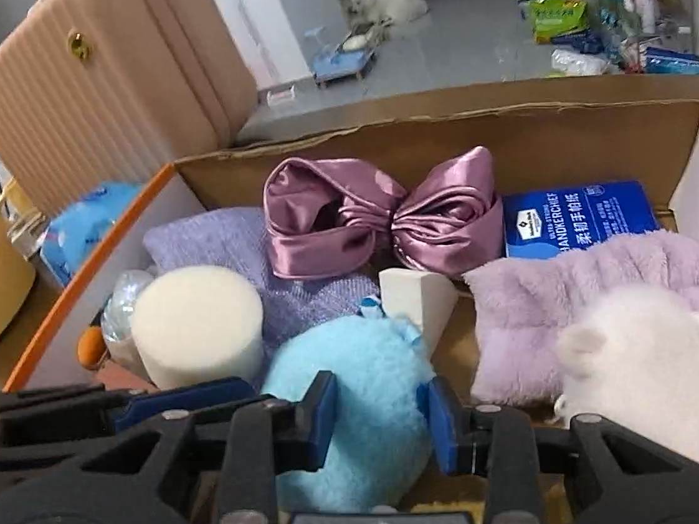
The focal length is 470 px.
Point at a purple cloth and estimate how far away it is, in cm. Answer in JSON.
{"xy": [330, 212], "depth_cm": 21.9}
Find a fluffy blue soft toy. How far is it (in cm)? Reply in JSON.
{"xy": [379, 450], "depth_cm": 13.0}
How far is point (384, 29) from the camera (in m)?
2.999
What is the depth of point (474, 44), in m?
2.403
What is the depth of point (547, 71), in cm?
191.4
